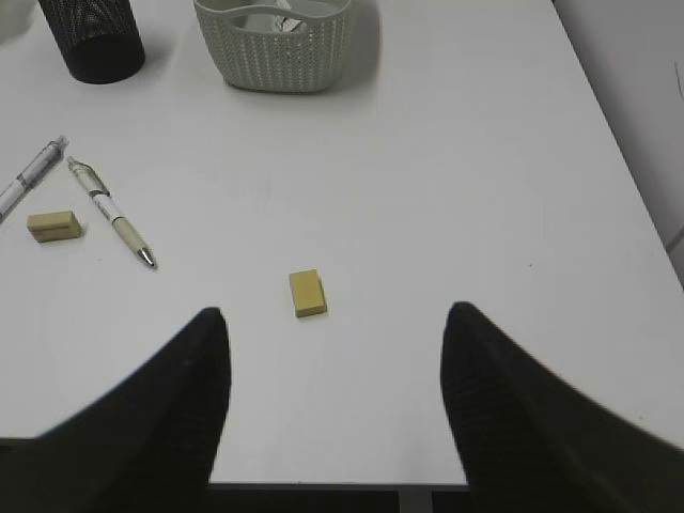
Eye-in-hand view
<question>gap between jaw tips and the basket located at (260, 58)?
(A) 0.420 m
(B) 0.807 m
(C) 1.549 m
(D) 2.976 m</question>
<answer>(A) 0.420 m</answer>
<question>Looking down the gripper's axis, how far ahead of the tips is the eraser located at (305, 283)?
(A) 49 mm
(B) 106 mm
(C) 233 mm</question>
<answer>(C) 233 mm</answer>
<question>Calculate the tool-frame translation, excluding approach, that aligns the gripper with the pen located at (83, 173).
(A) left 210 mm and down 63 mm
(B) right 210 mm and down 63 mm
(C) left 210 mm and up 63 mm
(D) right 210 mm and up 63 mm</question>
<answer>(A) left 210 mm and down 63 mm</answer>
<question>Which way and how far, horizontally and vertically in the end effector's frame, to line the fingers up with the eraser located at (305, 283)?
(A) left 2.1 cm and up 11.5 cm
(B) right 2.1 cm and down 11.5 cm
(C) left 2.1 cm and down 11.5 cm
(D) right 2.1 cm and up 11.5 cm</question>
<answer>(C) left 2.1 cm and down 11.5 cm</answer>
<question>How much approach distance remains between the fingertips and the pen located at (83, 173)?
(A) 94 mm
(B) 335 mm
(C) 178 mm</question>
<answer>(B) 335 mm</answer>
